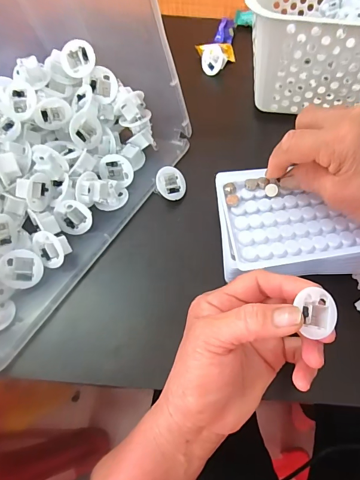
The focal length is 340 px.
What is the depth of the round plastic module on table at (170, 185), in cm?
34.3
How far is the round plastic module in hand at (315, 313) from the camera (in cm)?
22.7
